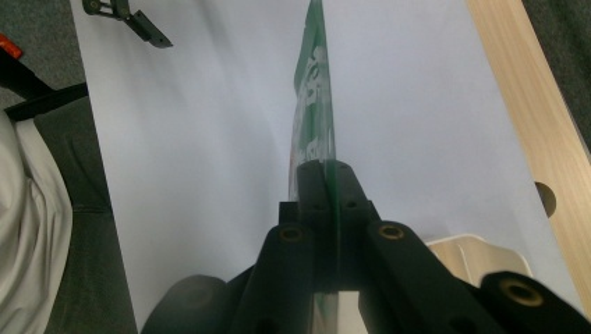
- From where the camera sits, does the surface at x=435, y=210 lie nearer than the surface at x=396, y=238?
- no
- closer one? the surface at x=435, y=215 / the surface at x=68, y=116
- the surface at x=435, y=215
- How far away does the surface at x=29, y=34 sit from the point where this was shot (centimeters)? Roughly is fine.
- 111 centimetres
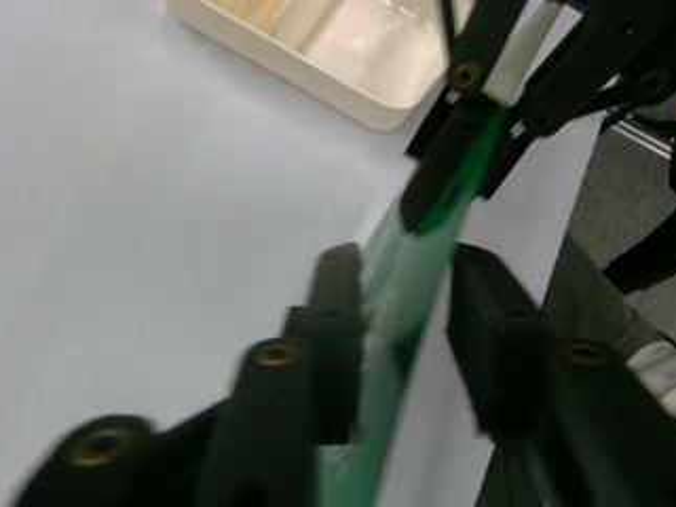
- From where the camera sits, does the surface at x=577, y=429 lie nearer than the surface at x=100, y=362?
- yes
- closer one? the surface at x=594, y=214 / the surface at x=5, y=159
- the surface at x=5, y=159
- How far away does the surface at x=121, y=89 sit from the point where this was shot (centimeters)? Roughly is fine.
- 35 centimetres
